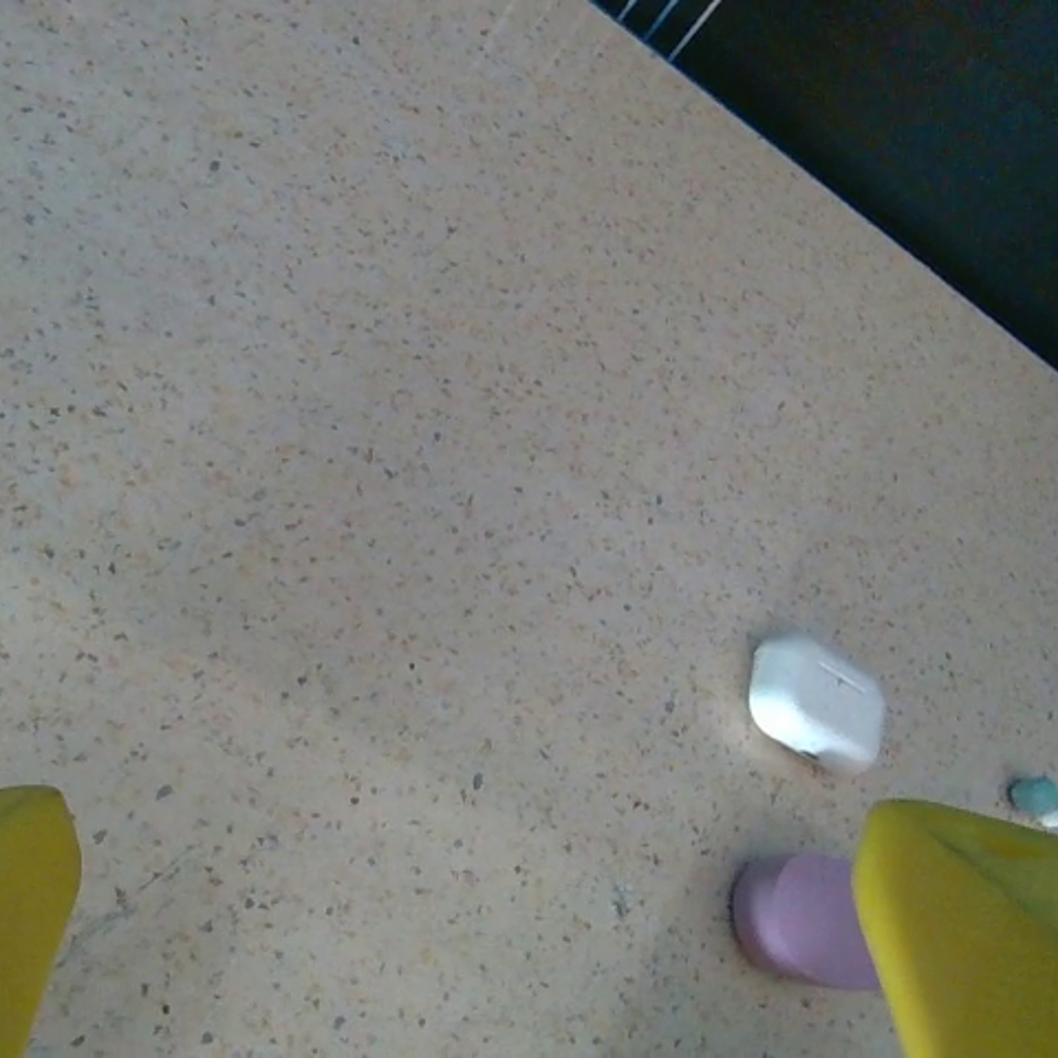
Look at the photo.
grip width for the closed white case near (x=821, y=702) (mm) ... 57
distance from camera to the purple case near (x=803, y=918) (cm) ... 27.7
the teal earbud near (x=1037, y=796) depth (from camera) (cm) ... 37.2
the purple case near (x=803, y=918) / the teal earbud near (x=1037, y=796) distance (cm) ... 17.1
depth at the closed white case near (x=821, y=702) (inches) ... 12.6
